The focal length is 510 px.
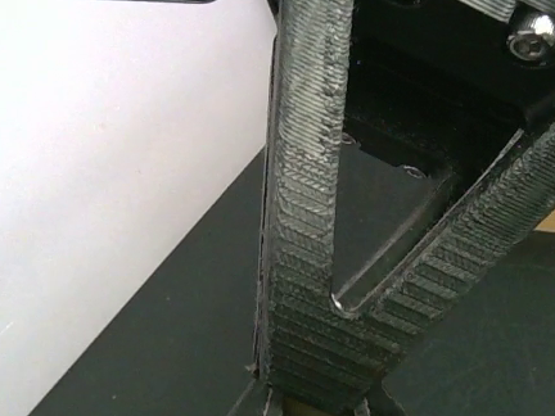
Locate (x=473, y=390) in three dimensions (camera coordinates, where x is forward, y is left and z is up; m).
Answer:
(0.395, -0.160, -0.150)

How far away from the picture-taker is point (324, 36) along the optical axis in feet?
0.233

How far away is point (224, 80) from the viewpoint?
829 millimetres

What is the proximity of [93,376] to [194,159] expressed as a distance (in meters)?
0.344

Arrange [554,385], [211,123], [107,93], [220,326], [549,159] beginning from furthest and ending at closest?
[211,123] > [107,93] > [220,326] > [554,385] > [549,159]

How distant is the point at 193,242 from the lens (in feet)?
2.428

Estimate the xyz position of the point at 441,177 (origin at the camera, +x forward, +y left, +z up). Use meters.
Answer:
(0.120, -0.040, 0.007)

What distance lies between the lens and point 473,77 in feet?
0.273

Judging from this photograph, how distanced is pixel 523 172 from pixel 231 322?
528mm

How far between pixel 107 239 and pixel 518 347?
516mm

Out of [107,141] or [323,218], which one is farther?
[107,141]

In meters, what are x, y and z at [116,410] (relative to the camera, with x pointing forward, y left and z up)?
(0.545, 0.173, -0.217)

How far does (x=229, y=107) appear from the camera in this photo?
33.21 inches

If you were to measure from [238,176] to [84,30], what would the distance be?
310 mm

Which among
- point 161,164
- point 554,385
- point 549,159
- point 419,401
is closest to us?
point 549,159

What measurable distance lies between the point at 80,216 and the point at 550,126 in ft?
2.136

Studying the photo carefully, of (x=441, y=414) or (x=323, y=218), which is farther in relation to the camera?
(x=441, y=414)

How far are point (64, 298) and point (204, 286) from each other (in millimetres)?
174

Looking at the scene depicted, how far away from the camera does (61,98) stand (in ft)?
2.052

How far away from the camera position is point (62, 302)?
2.106ft

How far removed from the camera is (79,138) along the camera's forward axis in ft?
2.123

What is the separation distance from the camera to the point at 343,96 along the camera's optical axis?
2.83 inches

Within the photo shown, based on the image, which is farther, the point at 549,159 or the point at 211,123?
the point at 211,123
